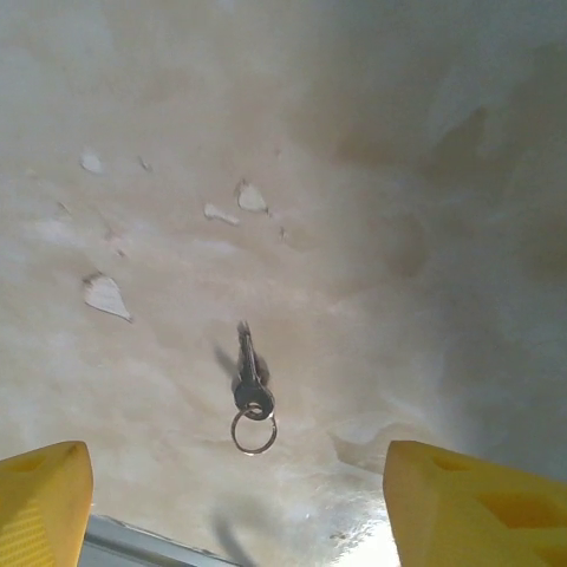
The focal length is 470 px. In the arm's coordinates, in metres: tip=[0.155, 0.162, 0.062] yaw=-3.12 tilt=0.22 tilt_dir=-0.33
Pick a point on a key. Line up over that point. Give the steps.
Key: pixel (251, 376)
Where the gripper would land: (273, 339)
Error right in the image: about -0.007 m
Error up in the image: about -0.013 m
Image right, in the arm's axes = (cos(yaw), sin(yaw)) = (cos(-3.12), sin(-3.12)) = (-1.000, -0.022)
Image up, in the arm's axes = (-sin(yaw), cos(yaw)) = (0.022, -1.000)
Move = error right * image right + error up * image up = -0.007 * (-1.000, -0.022) + (-0.013) * (0.022, -1.000) = (0.007, 0.013) m
Goal = tip + move = (0.155, 0.162) + (0.007, 0.013) = (0.162, 0.175) m
Length of the move = sqrt(0.007^2 + 0.013^2) = 0.015 m
Lined up before the move (within 0.02 m)? 0.015 < 0.02, so yes
